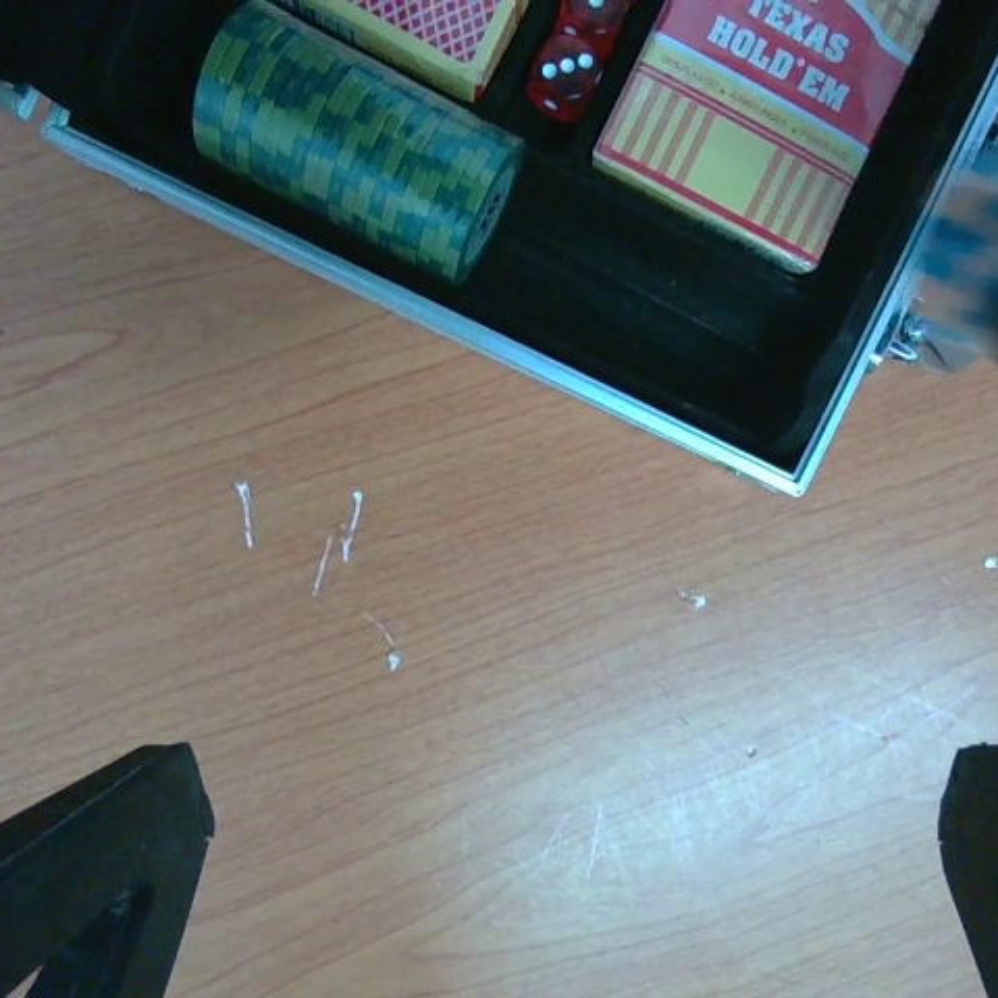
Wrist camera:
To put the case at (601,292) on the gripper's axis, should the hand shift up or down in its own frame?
up
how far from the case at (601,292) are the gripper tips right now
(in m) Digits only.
0.16
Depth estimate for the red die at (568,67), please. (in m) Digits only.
0.21
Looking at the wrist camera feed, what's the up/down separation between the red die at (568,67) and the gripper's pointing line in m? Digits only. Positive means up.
+0.09
